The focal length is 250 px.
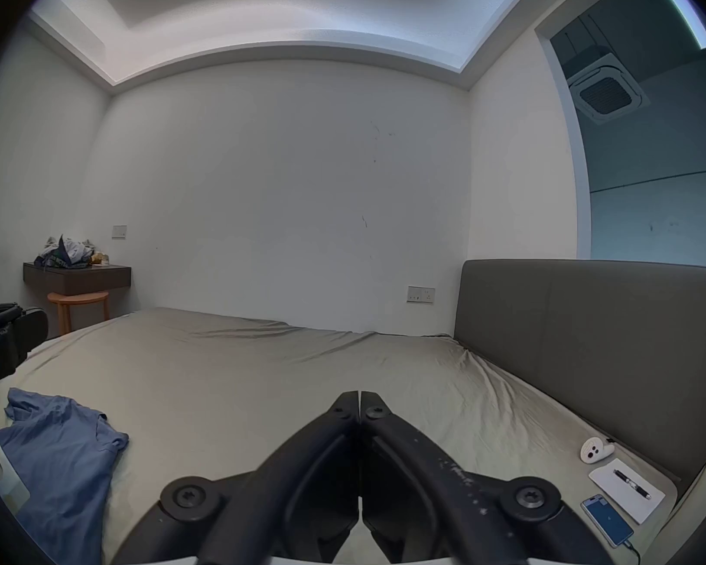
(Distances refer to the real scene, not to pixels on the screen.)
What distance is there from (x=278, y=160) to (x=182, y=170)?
0.680 meters

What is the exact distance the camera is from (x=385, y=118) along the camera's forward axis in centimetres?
136.6

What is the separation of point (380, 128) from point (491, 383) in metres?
1.528

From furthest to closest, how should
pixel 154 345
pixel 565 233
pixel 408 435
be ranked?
pixel 154 345, pixel 565 233, pixel 408 435

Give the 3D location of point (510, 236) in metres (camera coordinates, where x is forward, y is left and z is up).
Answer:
(1.051, -0.785, 0.233)

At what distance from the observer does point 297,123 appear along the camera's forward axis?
1.321m

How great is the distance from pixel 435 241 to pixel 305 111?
1.184 m

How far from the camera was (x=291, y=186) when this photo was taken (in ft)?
4.431

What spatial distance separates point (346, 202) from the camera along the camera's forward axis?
138.6 cm

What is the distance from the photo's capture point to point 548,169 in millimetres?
766

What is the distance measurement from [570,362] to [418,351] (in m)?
0.723

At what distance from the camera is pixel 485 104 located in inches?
47.62

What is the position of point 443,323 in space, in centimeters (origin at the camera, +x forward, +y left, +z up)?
(149.0, -57.6, -25.9)

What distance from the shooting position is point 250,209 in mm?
1337

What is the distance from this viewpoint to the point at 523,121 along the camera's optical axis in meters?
0.882

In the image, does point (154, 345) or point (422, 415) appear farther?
point (154, 345)

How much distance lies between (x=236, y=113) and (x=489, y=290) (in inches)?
74.18

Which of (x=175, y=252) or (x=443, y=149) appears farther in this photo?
(x=443, y=149)

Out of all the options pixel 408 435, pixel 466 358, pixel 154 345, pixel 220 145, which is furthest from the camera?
pixel 220 145

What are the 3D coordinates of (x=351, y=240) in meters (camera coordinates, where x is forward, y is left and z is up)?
(1.405, 0.011, 0.244)

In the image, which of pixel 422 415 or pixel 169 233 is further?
pixel 169 233

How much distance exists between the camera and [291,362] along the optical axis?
2.912ft

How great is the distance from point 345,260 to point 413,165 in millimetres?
741
